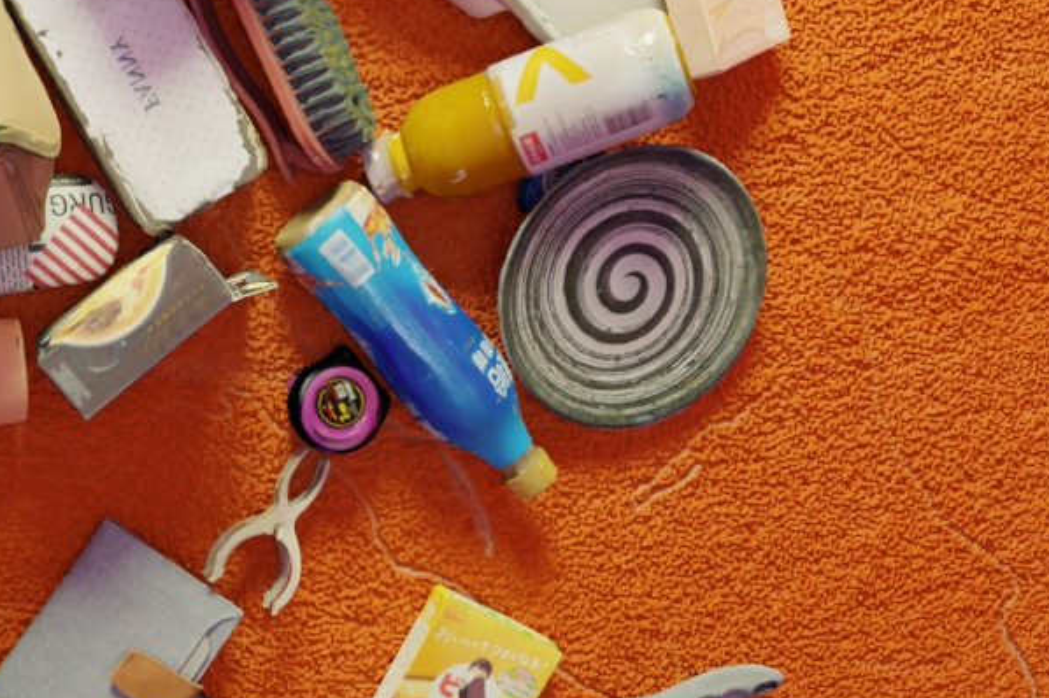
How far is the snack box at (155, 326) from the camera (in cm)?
89.0
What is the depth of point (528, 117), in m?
0.89
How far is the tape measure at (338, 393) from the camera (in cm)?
95.7
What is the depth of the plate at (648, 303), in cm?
97.5
